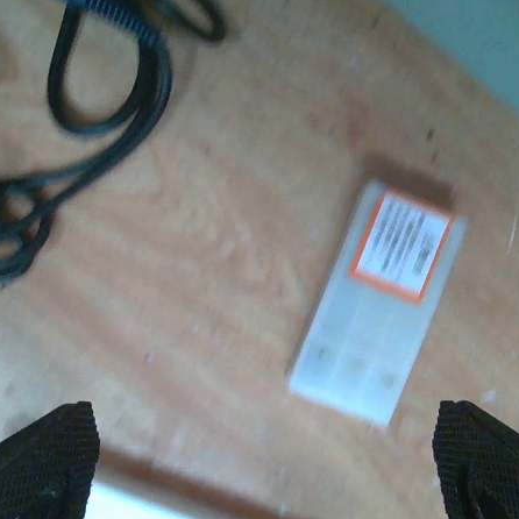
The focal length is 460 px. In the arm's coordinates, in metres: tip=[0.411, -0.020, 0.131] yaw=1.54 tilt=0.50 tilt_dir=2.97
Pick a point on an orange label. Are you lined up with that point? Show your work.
Orange label: pixel (402, 244)
Spot straight below the gripper: (247, 350)
Error right in the image: about 0.067 m
Error up in the image: about 0.047 m
Image right, in the arm's axes = (cos(yaw), sin(yaw)) = (cos(1.54), sin(1.54)) = (0.031, 1.000)
Image up, in the arm's axes = (-sin(yaw), cos(yaw)) = (-1.000, 0.031)
Move = error right * image right + error up * image up = 0.067 * (0.031, 1.000) + 0.047 * (-1.000, 0.031) = (-0.045, 0.068) m
New position = tip + move = (0.411, -0.020) + (-0.045, 0.068) = (0.366, 0.048) m
Distance to move = sqrt((-0.045)^2 + 0.068^2) = 0.082 m
Lined up (within 0.02 m)? 0.082 >= 0.02, so no
